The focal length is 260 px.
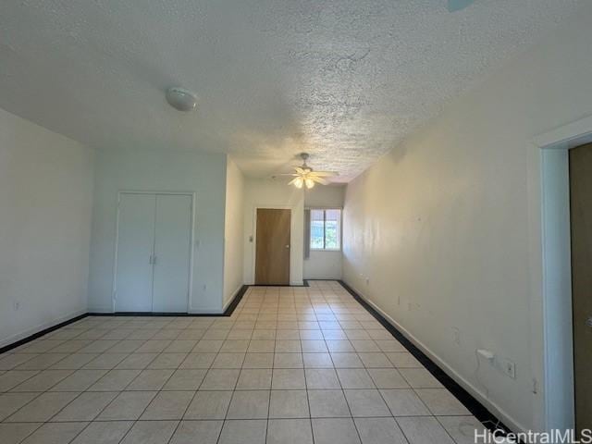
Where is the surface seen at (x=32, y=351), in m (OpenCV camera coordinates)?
(-2.86, 1.40, 2.87)

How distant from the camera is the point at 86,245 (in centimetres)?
412

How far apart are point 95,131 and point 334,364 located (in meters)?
4.07

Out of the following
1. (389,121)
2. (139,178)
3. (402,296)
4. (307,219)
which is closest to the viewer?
(389,121)

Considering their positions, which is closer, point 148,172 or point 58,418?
point 58,418

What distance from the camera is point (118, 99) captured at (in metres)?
2.56

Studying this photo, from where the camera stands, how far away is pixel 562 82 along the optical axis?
150 cm

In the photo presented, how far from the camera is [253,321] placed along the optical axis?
12.9 ft

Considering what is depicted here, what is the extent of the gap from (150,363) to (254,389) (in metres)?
1.20

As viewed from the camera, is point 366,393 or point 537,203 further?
point 366,393

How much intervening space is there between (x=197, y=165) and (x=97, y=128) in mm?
1353

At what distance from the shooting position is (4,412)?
192 cm

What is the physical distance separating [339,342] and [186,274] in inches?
102

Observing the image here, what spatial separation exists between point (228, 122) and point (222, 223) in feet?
5.90

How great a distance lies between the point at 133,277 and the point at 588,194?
515 centimetres

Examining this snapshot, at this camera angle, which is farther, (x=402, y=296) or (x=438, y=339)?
(x=402, y=296)

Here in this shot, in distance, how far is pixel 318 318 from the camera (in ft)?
13.5

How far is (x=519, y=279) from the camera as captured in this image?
176cm

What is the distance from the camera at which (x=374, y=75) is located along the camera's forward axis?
2.08 metres

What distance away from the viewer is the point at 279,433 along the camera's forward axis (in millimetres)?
1760

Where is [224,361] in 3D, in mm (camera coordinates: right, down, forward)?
(-738, 1434, 2723)

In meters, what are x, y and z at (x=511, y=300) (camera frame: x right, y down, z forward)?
(1.49, 0.54, 1.82)

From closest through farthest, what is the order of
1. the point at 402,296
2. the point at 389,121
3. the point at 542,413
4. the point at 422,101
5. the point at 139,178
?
1. the point at 542,413
2. the point at 422,101
3. the point at 389,121
4. the point at 402,296
5. the point at 139,178
